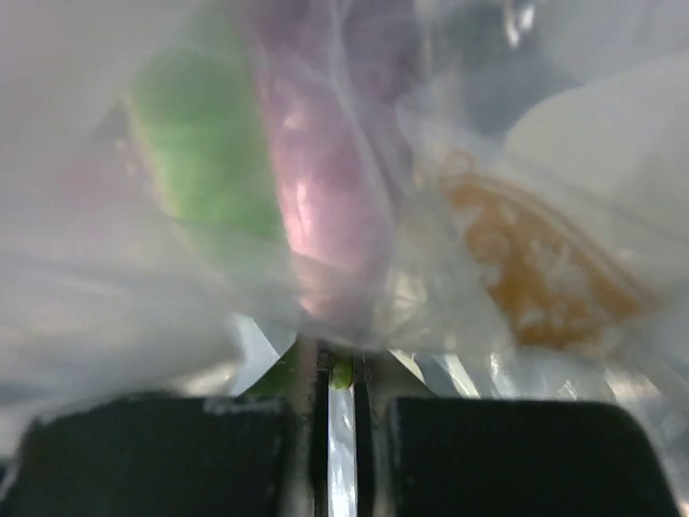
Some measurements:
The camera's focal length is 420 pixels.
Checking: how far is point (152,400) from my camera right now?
Roughly 3.5 cm.
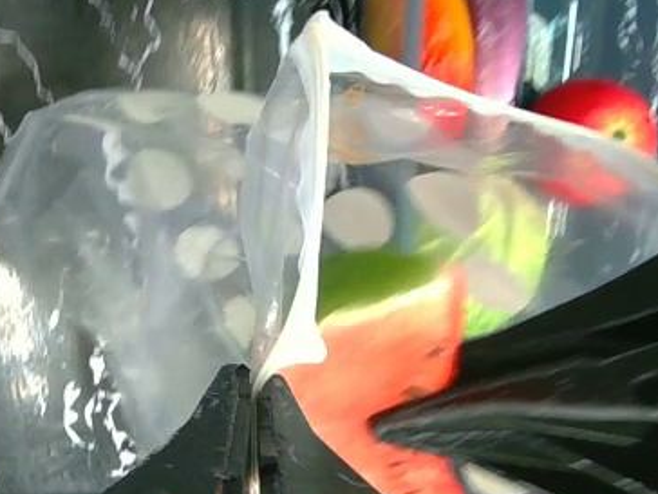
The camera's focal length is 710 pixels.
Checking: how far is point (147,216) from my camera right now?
Roughly 34.0 cm.
